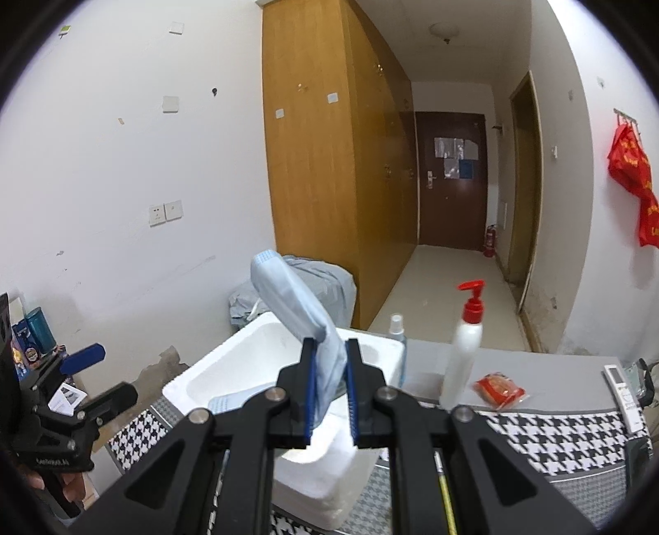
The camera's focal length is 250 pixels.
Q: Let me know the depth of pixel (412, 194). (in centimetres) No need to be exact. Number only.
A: 301
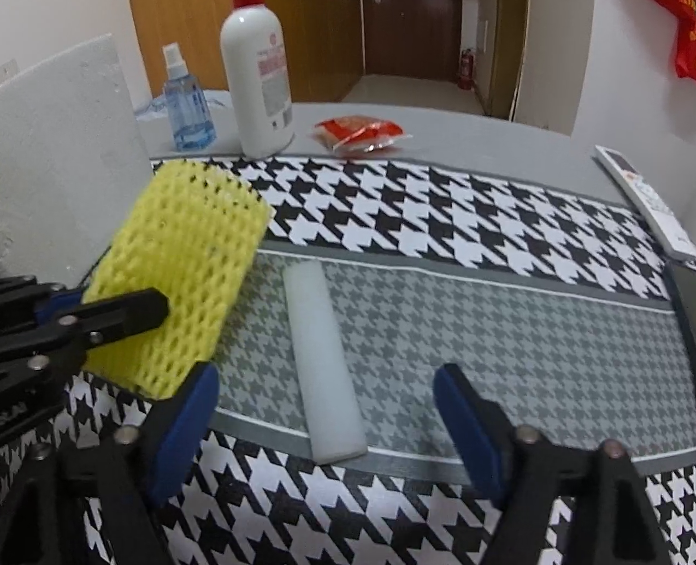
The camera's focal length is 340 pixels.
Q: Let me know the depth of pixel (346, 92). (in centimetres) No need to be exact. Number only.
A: 264
